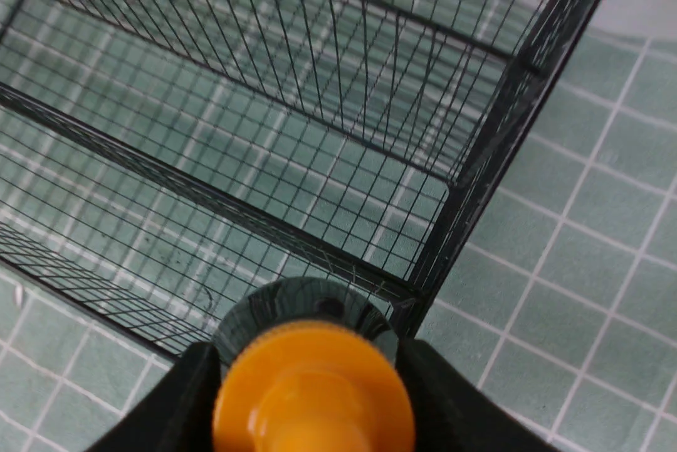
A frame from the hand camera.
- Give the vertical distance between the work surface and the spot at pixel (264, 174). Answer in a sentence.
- It's 0.0 centimeters up.
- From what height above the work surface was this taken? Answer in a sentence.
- It's 36.9 centimeters up.
